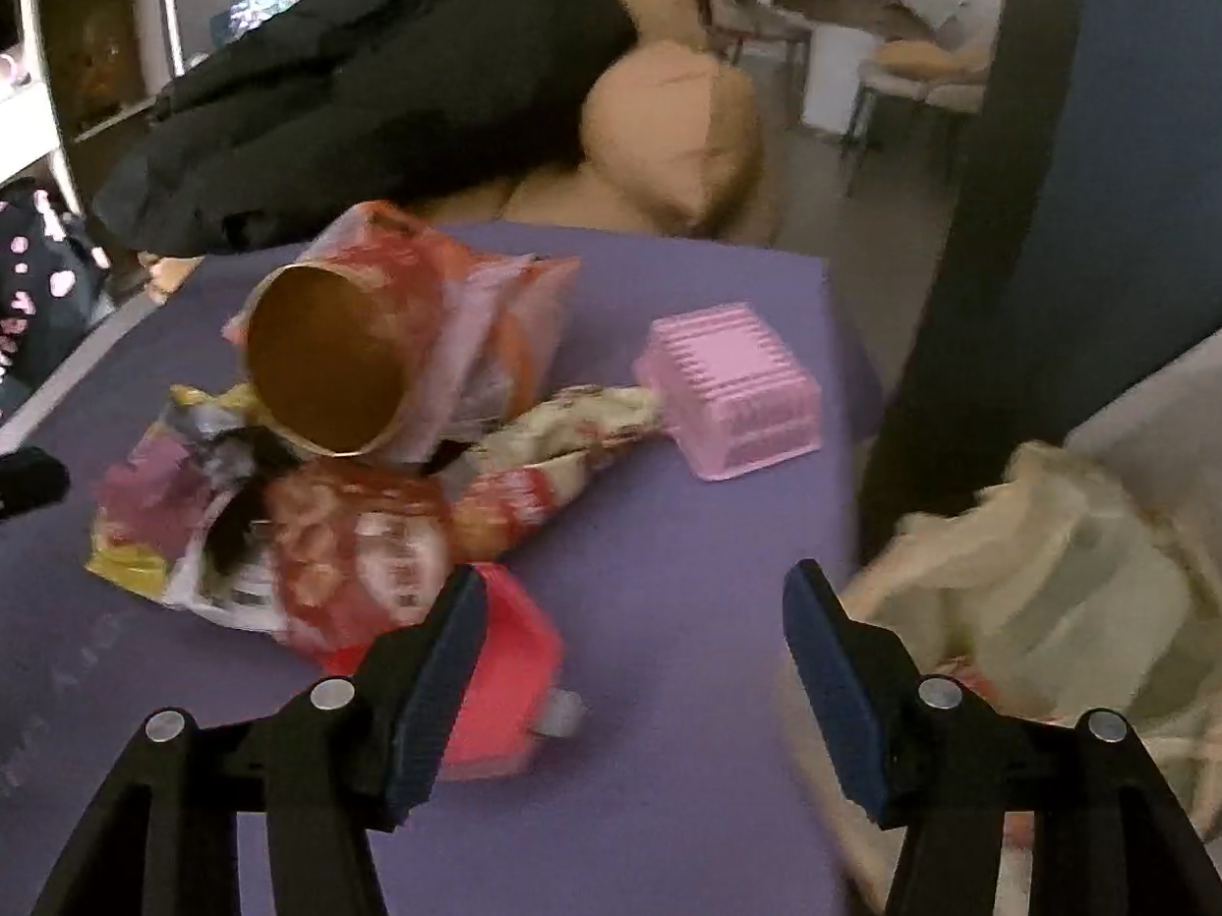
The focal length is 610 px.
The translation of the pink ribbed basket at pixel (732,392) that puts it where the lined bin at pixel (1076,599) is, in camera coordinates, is 170 mm to the right, 96 mm down and 19 mm back.
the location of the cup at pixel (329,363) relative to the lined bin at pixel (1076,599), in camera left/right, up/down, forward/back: 321 mm to the left, 105 mm up and 24 mm back
